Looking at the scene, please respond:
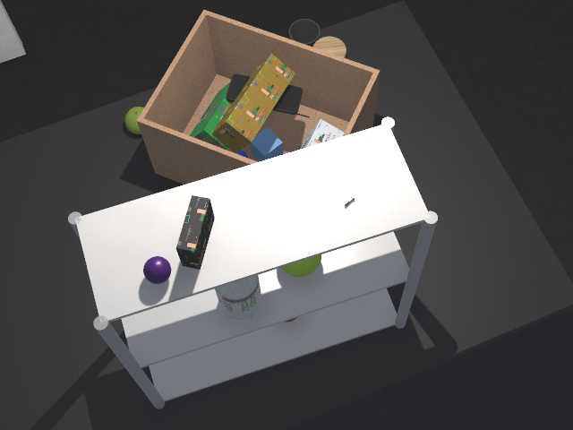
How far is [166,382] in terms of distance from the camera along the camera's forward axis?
166.8 cm

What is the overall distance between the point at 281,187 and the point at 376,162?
0.152 meters

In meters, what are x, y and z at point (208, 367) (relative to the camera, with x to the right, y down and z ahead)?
(-0.155, 0.303, 1.679)

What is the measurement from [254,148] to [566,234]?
3.851 ft

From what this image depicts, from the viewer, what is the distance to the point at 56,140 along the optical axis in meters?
1.925

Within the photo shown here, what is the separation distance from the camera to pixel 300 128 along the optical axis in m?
1.915

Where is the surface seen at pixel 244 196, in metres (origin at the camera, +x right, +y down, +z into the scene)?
(-0.063, -0.028, 1.284)

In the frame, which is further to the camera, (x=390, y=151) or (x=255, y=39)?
(x=255, y=39)

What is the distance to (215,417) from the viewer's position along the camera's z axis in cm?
164.4

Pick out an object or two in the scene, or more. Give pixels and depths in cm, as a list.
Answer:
- box (195, 232): 118.8 cm

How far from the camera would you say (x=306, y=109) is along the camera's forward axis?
6.353ft

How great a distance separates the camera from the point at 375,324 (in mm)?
1706

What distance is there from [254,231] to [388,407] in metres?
1.247

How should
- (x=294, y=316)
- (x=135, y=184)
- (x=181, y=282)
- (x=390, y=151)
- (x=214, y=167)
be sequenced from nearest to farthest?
(x=181, y=282) < (x=390, y=151) < (x=294, y=316) < (x=214, y=167) < (x=135, y=184)

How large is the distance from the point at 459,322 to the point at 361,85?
20.85 inches

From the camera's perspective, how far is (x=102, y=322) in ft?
3.954

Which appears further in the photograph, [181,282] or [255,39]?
[255,39]

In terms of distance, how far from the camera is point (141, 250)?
1.251 m
